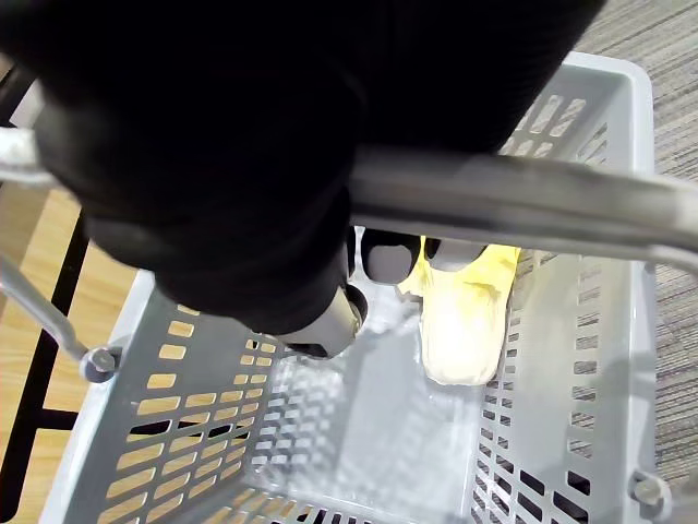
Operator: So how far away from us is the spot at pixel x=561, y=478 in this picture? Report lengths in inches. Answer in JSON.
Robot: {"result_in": 6.6}
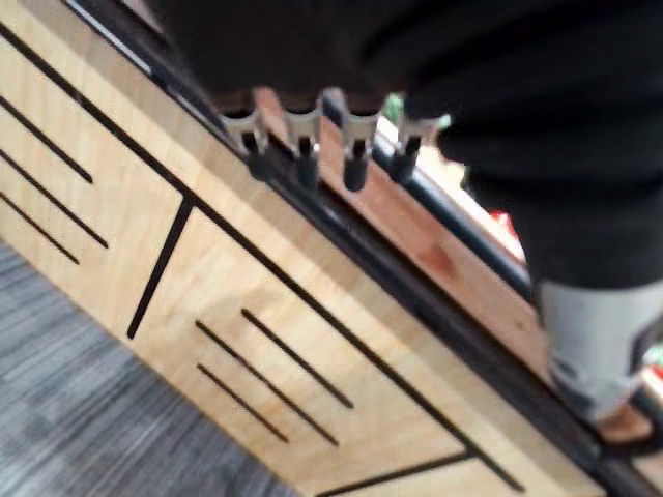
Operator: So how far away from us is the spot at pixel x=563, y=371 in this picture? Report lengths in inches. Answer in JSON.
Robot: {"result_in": 5.9}
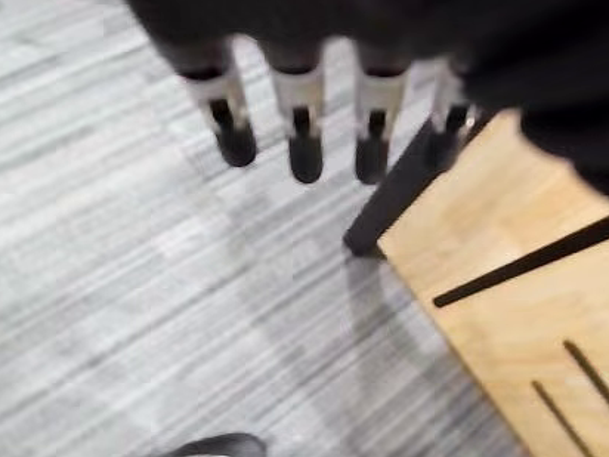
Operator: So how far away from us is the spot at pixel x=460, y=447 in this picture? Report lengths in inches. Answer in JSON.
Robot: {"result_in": 21.6}
